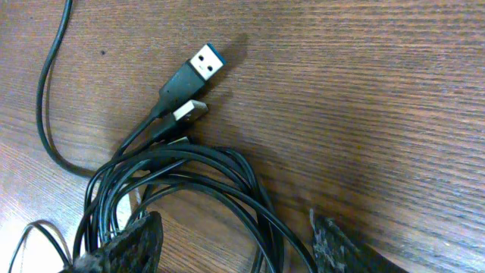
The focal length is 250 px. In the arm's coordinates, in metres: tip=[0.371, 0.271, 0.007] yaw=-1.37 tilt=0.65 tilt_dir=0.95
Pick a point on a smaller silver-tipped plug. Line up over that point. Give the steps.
Smaller silver-tipped plug: at (189, 112)
Spot straight below the gripper: (249, 219)
Offset right in the image ≈ -0.033 m
Offset up in the image ≈ 0.047 m
Image right, in the arm's axes = (cos(yaw), sin(yaw)) = (cos(-1.37), sin(-1.37)) = (0.199, -0.980)
Image up, in the arm's axes = (-sin(yaw), cos(yaw)) = (0.980, 0.199)
Move = offset right * image right + offset up * image up = -0.033 * (0.199, -0.980) + 0.047 * (0.980, 0.199) = (0.039, 0.042) m
Goal = tip + move = (0.371, 0.271) + (0.039, 0.042) = (0.410, 0.313) m
Length of the move = sqrt(0.039^2 + 0.042^2) = 0.057 m
Lined up before moving (within 0.02 m)? 0.057 >= 0.02, so no
